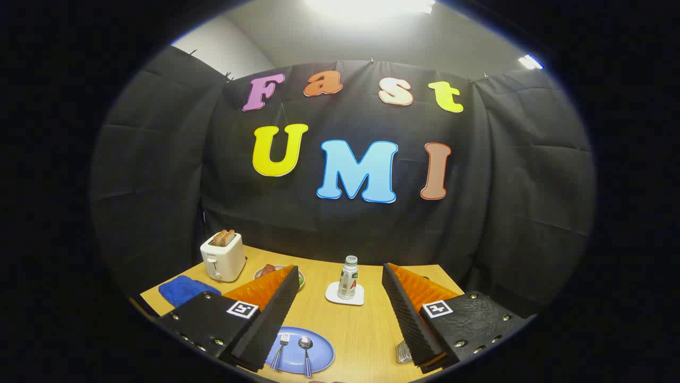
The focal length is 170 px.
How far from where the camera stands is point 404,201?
0.74m

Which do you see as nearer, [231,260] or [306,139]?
[231,260]

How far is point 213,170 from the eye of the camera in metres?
0.84

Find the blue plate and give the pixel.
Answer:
(323,355)

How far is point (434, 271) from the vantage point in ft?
2.33

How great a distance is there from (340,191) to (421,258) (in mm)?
559

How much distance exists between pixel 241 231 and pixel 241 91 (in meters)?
1.03

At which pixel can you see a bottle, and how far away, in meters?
(347, 277), 0.502 meters

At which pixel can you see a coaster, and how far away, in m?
(335, 296), 0.532 m

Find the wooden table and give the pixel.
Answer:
(362, 330)

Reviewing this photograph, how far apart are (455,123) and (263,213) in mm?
1106

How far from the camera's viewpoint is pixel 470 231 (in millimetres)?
704

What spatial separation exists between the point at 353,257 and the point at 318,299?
227mm

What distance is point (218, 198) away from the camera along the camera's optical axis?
0.86 meters

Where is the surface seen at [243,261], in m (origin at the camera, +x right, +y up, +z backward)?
(-0.447, -0.318, -0.629)

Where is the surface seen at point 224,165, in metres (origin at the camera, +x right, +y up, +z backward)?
(-0.702, 0.223, -0.829)

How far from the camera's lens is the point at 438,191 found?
2.362 ft

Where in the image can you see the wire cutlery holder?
(404, 352)

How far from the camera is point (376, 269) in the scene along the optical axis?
775 millimetres

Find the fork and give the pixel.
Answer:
[283, 342]

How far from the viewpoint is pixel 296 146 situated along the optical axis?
76.5 cm

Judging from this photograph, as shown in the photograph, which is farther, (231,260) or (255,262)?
(255,262)
